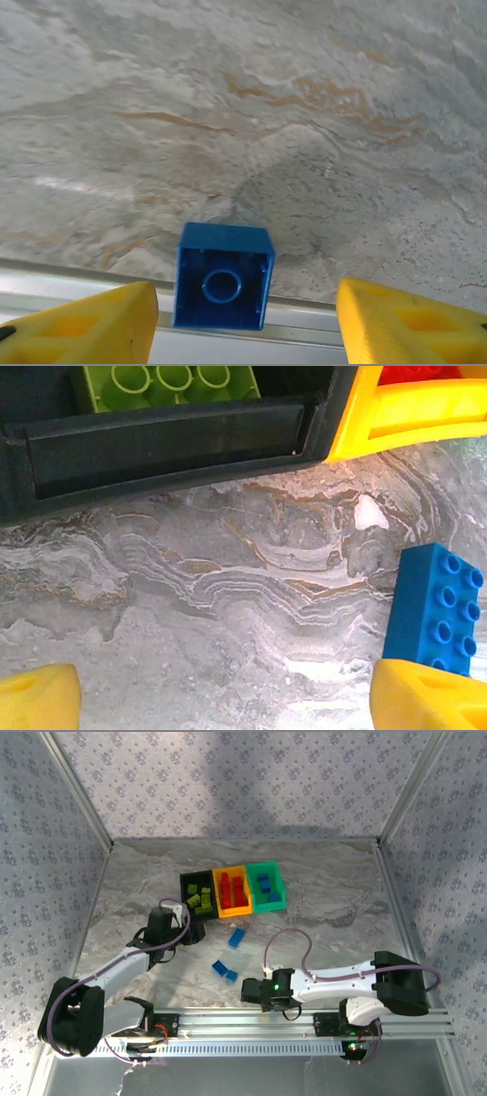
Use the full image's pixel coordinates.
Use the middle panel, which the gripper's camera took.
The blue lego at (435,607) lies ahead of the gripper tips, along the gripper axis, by 8.9cm.
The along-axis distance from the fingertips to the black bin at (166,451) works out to 5.4cm.
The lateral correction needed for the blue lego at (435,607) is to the right.
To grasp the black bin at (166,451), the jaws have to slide left.
